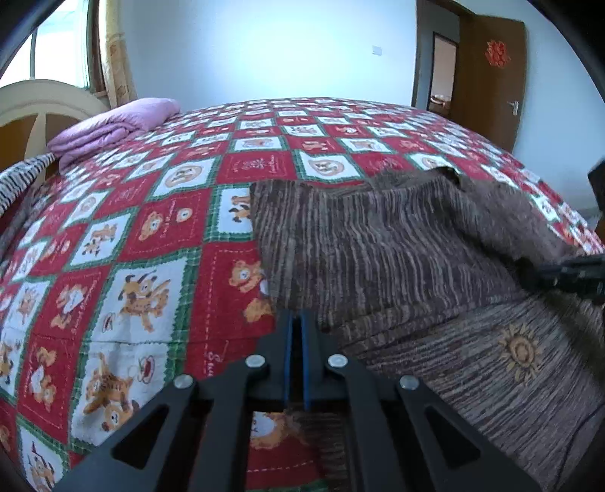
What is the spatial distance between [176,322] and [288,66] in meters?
1.981

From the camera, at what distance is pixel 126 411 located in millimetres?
80

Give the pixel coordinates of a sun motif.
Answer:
(524, 350)

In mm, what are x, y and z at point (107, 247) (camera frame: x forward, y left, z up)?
(180, 192, 11)

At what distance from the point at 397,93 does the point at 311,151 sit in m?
2.103

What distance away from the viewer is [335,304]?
5.13 inches

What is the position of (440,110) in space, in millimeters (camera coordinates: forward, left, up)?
(2877, -2563, 2612)

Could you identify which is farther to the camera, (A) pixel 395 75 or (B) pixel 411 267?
(A) pixel 395 75

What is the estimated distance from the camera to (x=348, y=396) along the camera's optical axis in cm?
5.7

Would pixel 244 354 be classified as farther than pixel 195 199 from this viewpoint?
No

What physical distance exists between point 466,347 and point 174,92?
6.695 feet

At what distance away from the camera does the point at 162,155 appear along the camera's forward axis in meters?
0.359

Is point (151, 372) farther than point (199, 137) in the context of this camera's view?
No

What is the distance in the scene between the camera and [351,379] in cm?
6.2

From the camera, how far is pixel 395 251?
158 mm

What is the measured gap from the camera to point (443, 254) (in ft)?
0.517

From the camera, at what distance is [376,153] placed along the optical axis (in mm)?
337

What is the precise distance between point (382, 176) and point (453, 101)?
3.004 metres

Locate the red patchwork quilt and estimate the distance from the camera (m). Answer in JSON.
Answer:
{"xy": [151, 235], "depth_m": 0.189}
